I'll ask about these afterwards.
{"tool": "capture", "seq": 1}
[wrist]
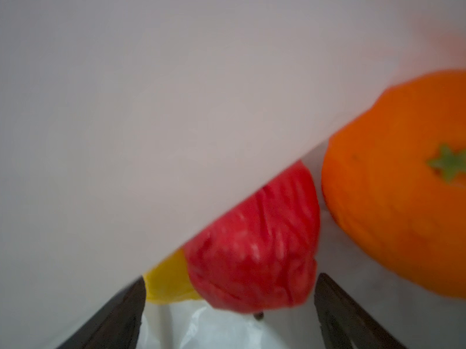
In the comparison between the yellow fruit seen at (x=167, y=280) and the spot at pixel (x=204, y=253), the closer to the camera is the spot at pixel (x=204, y=253).
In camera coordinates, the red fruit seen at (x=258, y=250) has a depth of 7 cm.
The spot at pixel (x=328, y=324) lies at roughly 8 cm from the camera.
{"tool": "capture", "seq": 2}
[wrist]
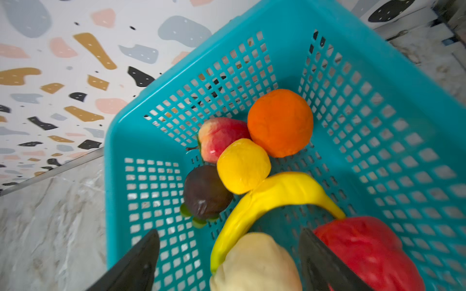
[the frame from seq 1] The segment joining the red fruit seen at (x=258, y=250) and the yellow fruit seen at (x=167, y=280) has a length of 7 cm.
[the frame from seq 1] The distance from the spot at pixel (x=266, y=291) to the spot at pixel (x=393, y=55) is 14 cm.
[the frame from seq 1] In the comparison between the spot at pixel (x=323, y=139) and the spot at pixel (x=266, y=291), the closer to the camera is the spot at pixel (x=266, y=291).
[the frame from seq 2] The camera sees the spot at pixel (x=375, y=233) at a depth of 12 cm.
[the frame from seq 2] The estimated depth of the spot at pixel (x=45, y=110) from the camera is 28 cm.
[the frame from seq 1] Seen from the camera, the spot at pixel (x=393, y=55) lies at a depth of 11 cm.
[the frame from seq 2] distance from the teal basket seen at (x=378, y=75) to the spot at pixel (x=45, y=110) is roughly 45 cm
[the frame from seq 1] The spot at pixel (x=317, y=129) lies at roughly 12 cm from the camera.
